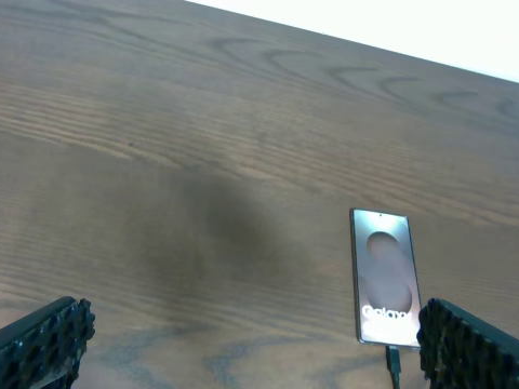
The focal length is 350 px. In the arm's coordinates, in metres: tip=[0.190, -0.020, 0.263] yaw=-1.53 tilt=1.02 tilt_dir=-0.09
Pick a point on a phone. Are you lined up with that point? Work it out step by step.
Phone: at (386, 286)
Going straight down, the gripper lands at: (192, 382)
Gap right in the image ≈ 0.210 m
Gap up in the image ≈ 0.102 m
Image right, in the arm's axes = (cos(yaw), sin(yaw)) = (cos(-1.53), sin(-1.53)) = (0.041, -0.999)
Image up, in the arm's axes = (-sin(yaw), cos(yaw)) = (0.999, 0.041)
Move = gap right × image right + gap up × image up = 0.210 × (0.041, -0.999) + 0.102 × (0.999, 0.041) = (0.111, -0.206) m
New position = tip + move = (0.190, -0.020) + (0.111, -0.206) = (0.301, -0.226) m
Length of the move = √(0.111² + (-0.206)²) = 0.234 m
Lined up (within 0.02 m)? 0.234 ≥ 0.02, so no
